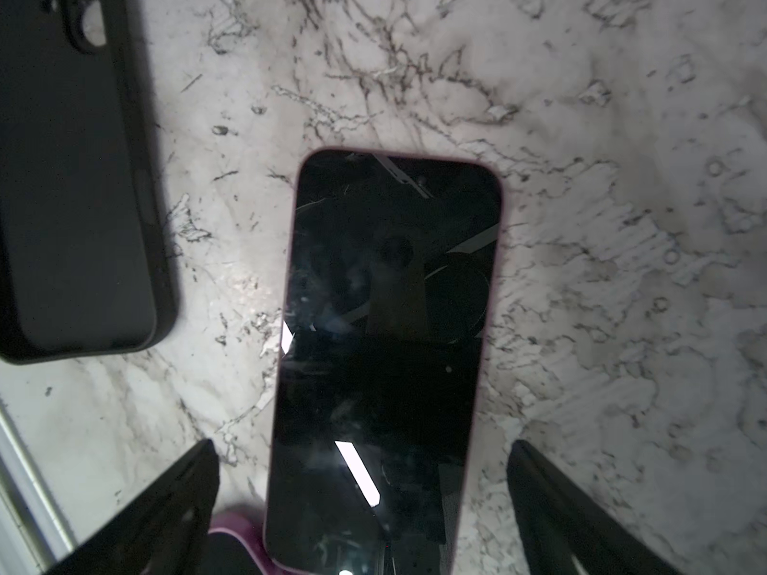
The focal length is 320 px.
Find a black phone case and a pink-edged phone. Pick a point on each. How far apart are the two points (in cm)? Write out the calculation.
Black phone case: at (52, 174), depth: about 12.2 cm
Pink-edged phone: at (385, 349), depth: about 11.9 cm
Difference in the image plane: about 14.0 cm
Depth difference = 12.2 - 11.9 = 0.3 cm
Straight-line distance = sqrt(difference in the image plane^2 + depth difference^2) = sqrt(14.0^2 + 0.3^2) = 14.0 cm
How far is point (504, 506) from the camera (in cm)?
12.0
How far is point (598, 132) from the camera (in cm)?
11.2
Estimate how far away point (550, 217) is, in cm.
11.4
